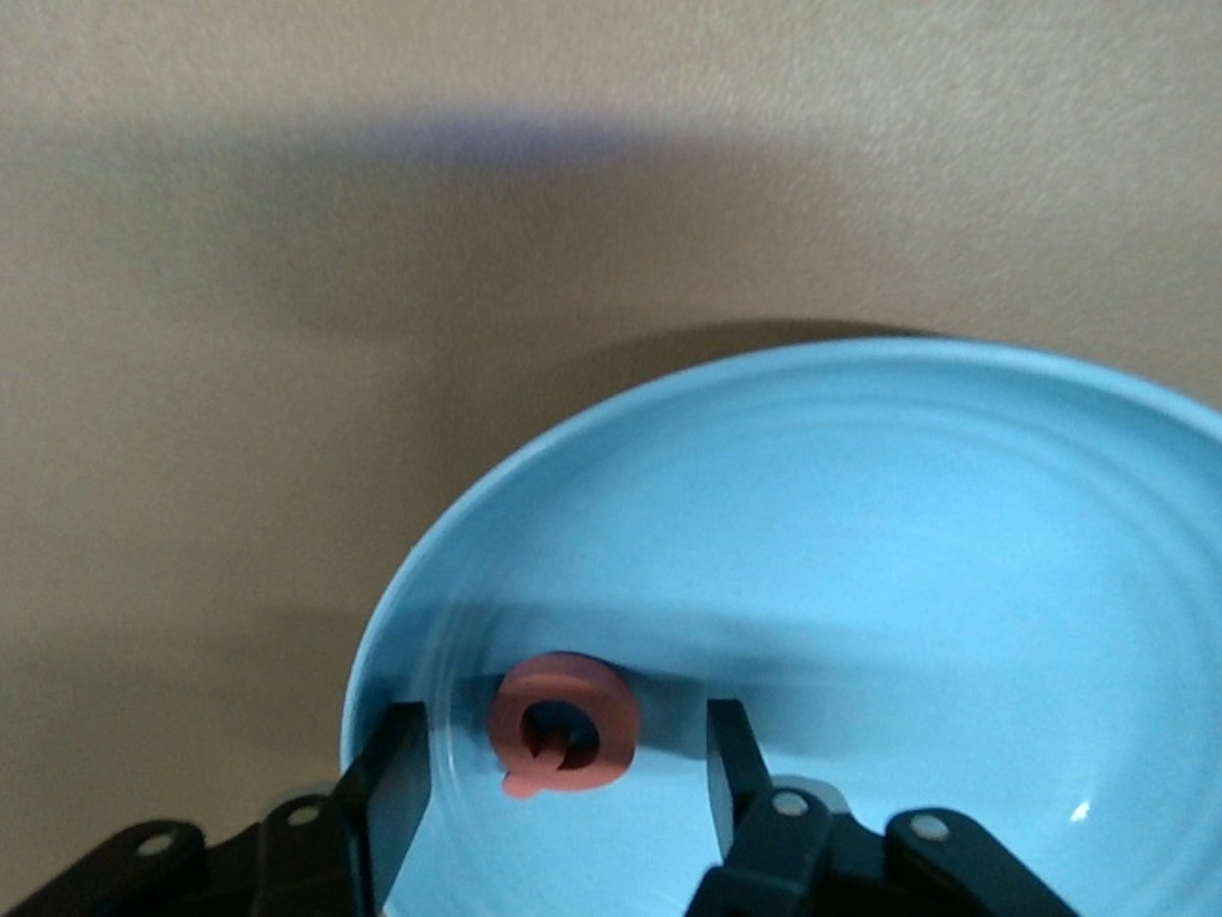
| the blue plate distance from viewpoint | 14.0 centimetres. |
